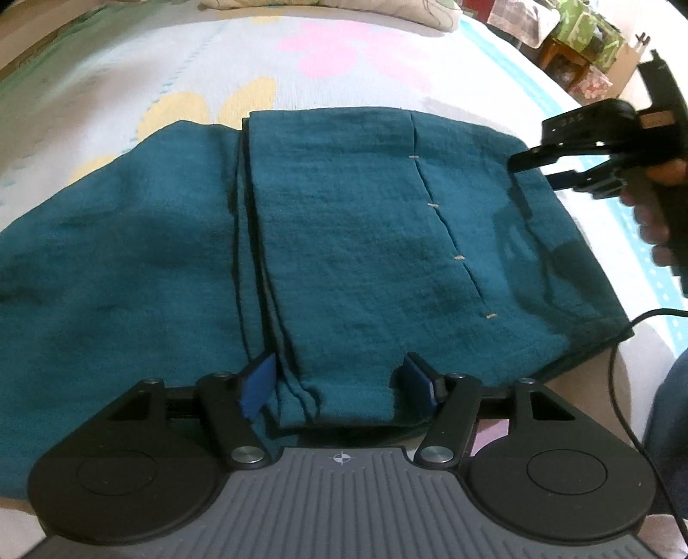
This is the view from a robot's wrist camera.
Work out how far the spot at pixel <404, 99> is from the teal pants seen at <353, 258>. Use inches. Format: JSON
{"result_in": 9.7}

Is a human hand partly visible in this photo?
Yes, part of a hand is visible at the right edge.

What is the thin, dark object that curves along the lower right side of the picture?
A black cable

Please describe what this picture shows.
A folded teal cloth item lies on a floral-patterned sheet, with a dark gripper in the foreground and another handheld gripper device at the right.

